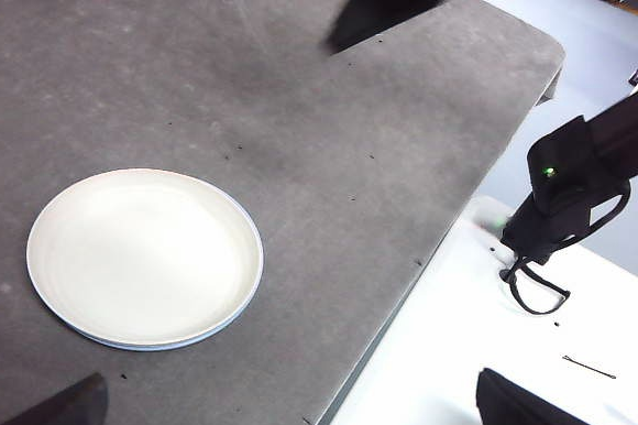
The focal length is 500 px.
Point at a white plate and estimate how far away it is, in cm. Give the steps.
Position in the image: (145, 258)
Edges: (26, 259), (262, 259)
Span in pixels = 262 − 26 = 236 px
Actual span ≈ 20.9 cm
Depth = focal length × actual span / span in pixels = 500 × 20.9 / 236 = 44.3 cm
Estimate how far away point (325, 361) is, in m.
0.461
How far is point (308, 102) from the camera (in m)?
0.666
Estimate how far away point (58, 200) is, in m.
0.480
